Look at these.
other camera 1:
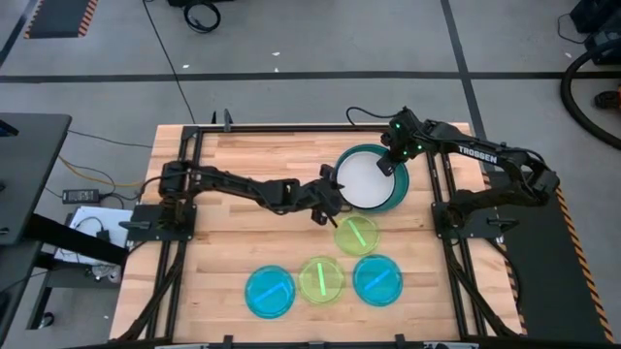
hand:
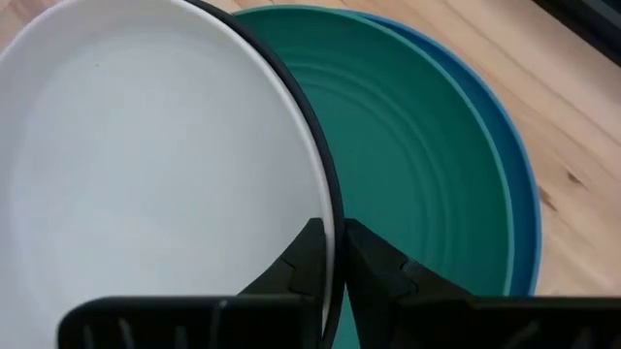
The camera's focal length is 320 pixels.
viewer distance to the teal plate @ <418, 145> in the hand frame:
8 inches.
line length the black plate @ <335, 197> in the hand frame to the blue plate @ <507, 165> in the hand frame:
5 inches.
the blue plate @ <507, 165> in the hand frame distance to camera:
7 inches.
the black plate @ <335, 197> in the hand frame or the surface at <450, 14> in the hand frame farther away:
The surface at <450, 14> in the hand frame.
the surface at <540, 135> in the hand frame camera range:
8 inches.
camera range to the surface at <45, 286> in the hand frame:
7 inches.
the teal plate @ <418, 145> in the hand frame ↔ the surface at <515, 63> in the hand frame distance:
3 inches.
